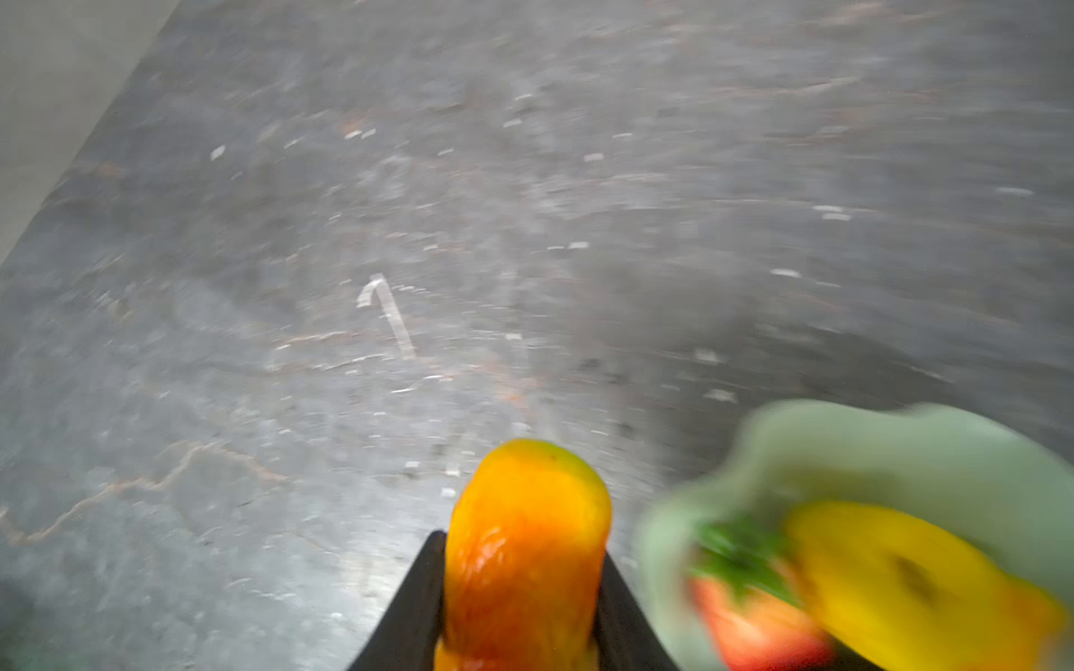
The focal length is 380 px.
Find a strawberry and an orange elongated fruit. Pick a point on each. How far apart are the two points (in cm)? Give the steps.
Strawberry: pixel (766, 637), depth ≈ 16.5 cm
Orange elongated fruit: pixel (531, 518), depth ≈ 7.1 cm
Offset across the image ≈ 13.9 cm
Depth offset = 16.5 - 7.1 = 9.4 cm
Distance = sqrt(offset across the image^2 + depth offset^2) = sqrt(13.9^2 + 9.4^2) = 16.8 cm
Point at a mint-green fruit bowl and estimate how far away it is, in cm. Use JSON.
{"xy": [934, 462], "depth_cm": 17.6}
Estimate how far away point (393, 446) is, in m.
0.258
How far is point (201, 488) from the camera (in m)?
0.271
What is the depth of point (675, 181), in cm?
27.4
